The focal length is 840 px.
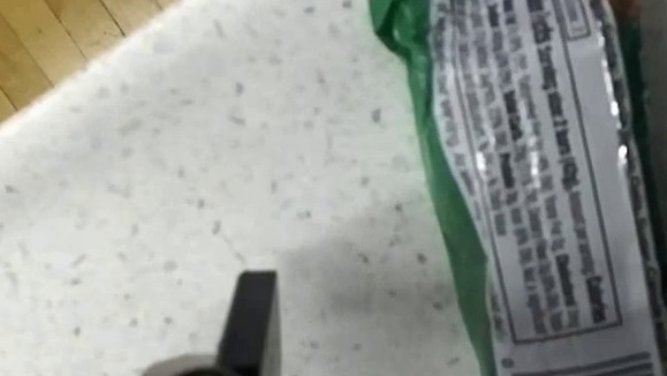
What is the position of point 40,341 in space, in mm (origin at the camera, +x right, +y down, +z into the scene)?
(-65, 34, 189)

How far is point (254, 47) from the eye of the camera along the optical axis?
168 millimetres

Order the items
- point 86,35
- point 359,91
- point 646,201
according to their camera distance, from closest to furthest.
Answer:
point 646,201 → point 359,91 → point 86,35

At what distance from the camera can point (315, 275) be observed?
17.8 centimetres

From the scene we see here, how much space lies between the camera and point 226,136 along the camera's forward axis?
0.567 feet

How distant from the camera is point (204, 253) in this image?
180 mm

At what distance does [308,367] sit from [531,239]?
64mm

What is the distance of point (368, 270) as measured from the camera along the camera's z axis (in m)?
0.18

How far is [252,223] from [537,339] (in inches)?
2.49

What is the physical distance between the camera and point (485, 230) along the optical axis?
0.482 ft

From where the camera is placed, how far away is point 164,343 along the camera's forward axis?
186 mm

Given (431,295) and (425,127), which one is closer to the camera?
(425,127)

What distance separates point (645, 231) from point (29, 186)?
4.88 inches

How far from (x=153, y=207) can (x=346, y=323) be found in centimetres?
4.8

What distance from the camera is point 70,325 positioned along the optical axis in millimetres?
187

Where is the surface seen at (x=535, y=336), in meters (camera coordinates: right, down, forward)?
(0.036, 0.026, 0.149)

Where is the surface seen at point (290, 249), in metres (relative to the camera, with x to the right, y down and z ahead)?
(-0.009, 0.013, 0.177)

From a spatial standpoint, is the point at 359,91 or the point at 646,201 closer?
the point at 646,201

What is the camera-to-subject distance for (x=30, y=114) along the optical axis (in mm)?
176

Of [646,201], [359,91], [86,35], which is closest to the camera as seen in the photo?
[646,201]

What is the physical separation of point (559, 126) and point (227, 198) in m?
0.07

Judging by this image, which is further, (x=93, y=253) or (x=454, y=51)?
(x=93, y=253)

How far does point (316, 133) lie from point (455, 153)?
1.42 inches
